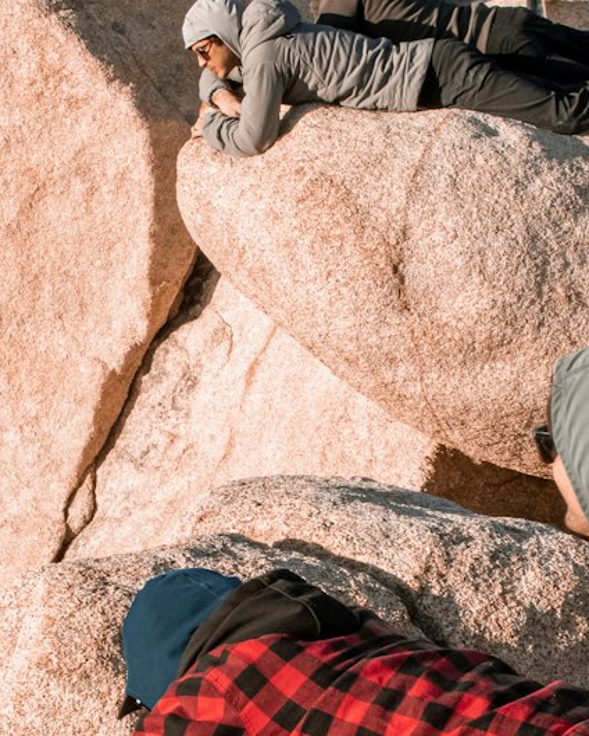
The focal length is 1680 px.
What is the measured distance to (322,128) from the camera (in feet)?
21.5

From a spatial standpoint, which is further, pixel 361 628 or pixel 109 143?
pixel 109 143

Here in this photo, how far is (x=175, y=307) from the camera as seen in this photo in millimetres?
7449

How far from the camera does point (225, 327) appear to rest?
7.28 meters

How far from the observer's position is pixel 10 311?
7264mm

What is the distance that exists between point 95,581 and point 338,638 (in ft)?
3.35

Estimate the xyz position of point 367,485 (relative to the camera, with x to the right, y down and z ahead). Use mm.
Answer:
(234, 376, 5366)

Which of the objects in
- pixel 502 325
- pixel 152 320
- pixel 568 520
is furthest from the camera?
pixel 152 320

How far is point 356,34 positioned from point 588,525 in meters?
4.38

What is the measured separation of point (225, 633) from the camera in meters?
3.59

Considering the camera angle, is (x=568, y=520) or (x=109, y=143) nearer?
(x=568, y=520)

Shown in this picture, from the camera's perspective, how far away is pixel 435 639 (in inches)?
177

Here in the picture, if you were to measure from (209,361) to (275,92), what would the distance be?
4.22 ft

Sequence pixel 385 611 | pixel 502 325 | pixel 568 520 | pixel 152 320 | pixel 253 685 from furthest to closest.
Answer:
pixel 152 320
pixel 502 325
pixel 385 611
pixel 253 685
pixel 568 520

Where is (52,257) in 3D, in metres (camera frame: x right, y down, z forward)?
(-1.04, -0.47, 7.27)

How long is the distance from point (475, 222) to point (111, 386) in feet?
6.27

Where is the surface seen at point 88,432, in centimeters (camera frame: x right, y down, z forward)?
(-88, 28, 723)

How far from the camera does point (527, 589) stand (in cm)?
466

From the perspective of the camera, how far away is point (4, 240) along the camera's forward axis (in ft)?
23.8

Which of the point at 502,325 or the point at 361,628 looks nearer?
the point at 361,628

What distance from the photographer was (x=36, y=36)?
7.25 m

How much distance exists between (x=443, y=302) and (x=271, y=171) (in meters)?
0.86

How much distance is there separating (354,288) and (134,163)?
4.59 ft
